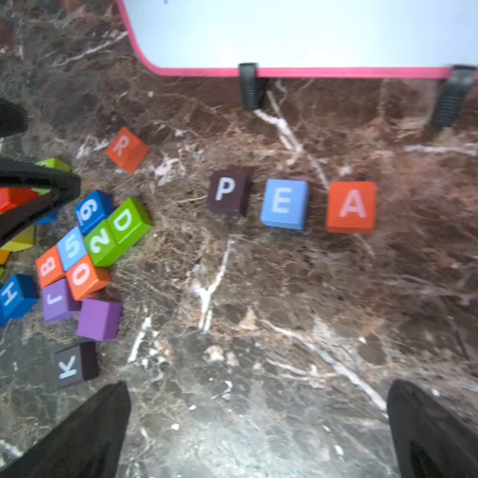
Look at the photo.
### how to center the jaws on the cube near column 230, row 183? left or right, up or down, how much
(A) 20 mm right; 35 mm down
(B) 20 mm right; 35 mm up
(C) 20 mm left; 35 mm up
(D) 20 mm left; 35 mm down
C

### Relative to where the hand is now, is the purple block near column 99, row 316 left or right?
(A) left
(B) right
A

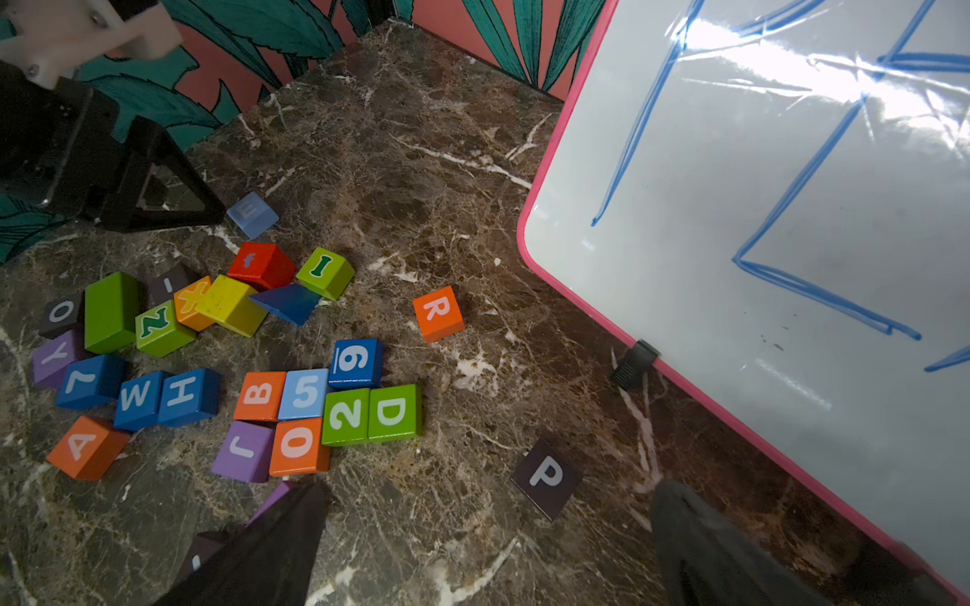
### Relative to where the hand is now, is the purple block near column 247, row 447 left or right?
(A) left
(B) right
A

